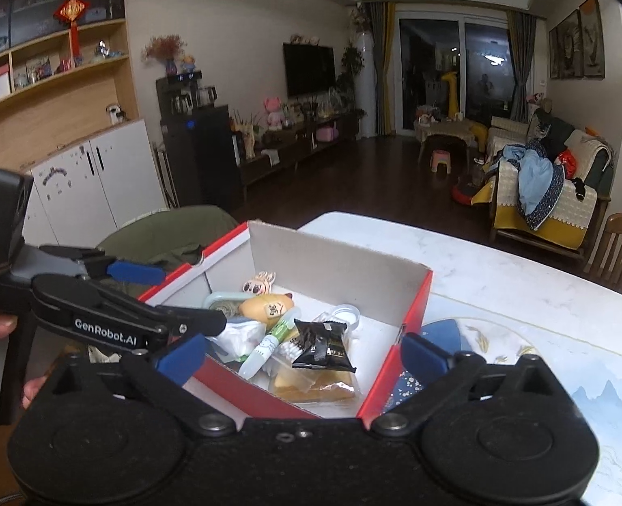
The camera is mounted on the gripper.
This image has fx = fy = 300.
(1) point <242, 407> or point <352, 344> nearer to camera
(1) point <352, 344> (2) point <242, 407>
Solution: (2) point <242, 407>
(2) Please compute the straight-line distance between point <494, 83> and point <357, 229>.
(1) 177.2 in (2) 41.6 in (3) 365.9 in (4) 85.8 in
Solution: (1) 177.2 in
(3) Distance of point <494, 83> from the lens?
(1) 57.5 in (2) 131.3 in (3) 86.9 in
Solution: (2) 131.3 in
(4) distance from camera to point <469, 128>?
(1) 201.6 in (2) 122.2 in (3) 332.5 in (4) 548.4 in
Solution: (2) 122.2 in
